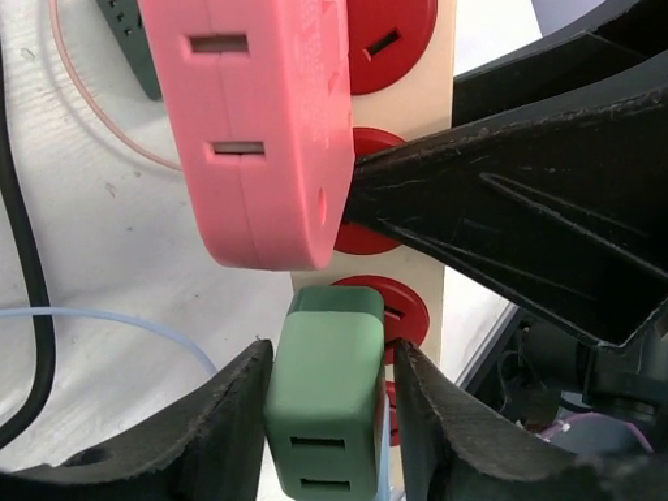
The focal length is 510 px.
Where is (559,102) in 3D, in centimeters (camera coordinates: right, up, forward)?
(4.8, 3.1, 10.5)

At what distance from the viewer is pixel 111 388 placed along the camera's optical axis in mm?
244

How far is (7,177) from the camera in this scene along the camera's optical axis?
0.22 m

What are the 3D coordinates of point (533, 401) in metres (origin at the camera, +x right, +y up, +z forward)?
(0.187, -0.142, 0.462)

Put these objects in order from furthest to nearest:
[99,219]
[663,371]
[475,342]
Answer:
[475,342], [663,371], [99,219]

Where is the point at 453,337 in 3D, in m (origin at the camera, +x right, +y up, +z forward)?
(0.100, -0.073, 0.415)

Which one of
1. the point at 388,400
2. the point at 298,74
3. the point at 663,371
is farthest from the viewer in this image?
the point at 663,371

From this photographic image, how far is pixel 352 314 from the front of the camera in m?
0.13

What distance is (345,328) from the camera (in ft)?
0.42

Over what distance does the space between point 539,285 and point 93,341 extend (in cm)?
20.3

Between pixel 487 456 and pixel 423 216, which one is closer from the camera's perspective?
pixel 487 456

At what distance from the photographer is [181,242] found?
26.8cm

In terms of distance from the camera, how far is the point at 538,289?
0.12 metres

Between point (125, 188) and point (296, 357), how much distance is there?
0.17 metres

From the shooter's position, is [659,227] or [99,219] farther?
[99,219]

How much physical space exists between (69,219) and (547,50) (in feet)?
0.68

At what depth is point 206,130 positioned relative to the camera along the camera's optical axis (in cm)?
6.6

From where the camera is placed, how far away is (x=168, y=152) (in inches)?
10.46

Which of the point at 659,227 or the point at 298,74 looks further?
the point at 659,227

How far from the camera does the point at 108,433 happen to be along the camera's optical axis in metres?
0.24

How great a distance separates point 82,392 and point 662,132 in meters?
0.24

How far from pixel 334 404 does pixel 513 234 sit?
5.8 cm

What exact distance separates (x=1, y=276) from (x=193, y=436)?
0.18 metres
